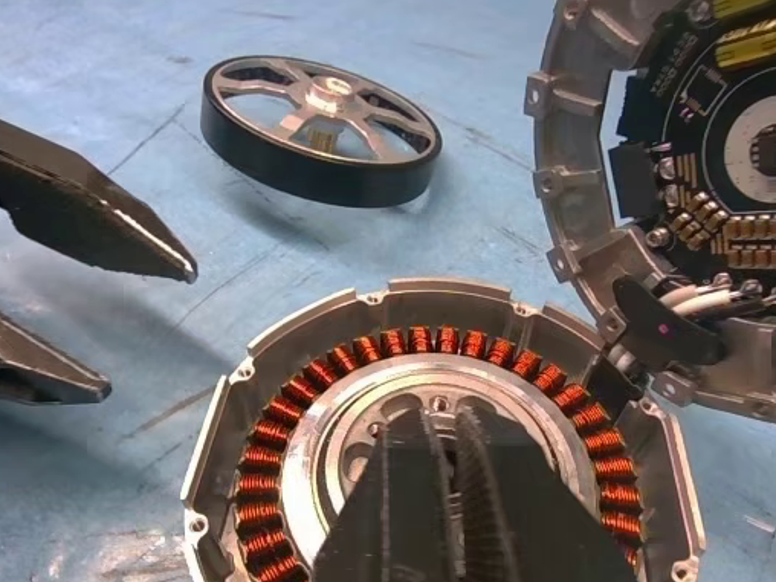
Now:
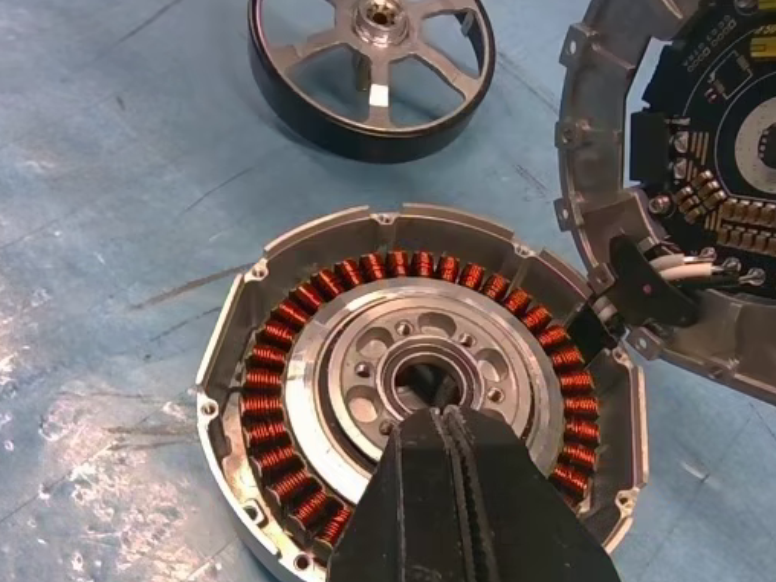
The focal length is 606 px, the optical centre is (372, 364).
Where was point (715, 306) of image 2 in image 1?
[743, 335]
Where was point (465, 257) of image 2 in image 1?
[463, 326]
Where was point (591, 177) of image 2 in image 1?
[581, 222]
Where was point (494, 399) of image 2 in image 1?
hidden
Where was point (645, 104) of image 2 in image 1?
[621, 138]
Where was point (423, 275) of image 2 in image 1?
[421, 351]
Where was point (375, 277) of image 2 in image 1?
[369, 360]
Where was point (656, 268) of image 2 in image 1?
[667, 304]
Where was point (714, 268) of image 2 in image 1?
[732, 294]
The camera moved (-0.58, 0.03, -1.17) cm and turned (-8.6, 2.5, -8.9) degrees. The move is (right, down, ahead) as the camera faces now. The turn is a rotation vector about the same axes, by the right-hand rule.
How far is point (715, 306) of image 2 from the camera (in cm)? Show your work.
Match in image 1: (743, 335)
Lens distortion: small
Corrected for the turn = (743, 335) rotated by (8.6, -2.5, 8.9) degrees = (719, 300)
Shift in y = 300 - 306 = -6 px, too small to triangulate
Depth by eye ≈ 11.7 cm
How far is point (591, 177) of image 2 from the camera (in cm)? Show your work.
Match in image 1: (581, 222)
Lens distortion: small
Corrected for the turn = (581, 222) rotated by (8.6, -2.5, 8.9) degrees = (587, 159)
Shift in y = 159 - 177 = -18 px
Pixels from centre = 159 - 364 = -205 px
Depth = (focal length · move down - pixels from centre · move ahead) / shift = (606 · 0.03 - (-205) · (-1.17)) / (-18) = (18.18 - 239.85) / (-18) = -221.67 / (-18) = 12.3 cm
